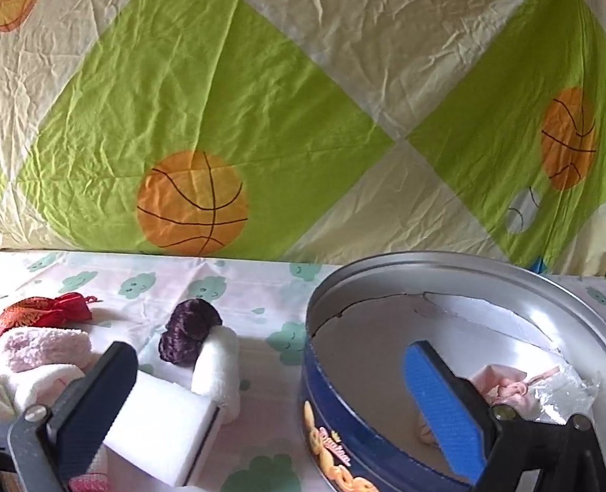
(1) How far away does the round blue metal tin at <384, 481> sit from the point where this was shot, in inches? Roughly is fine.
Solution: It's 4 inches away.
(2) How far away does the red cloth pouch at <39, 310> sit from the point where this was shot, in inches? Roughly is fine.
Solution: It's 9 inches away.
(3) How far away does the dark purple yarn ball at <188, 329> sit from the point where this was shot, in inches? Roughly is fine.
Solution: It's 9 inches away.
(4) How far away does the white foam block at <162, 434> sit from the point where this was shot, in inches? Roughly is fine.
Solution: It's 5 inches away.
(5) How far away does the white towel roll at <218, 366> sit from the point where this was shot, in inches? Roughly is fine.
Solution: It's 8 inches away.
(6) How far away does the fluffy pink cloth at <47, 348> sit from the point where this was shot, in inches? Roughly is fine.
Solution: It's 6 inches away.
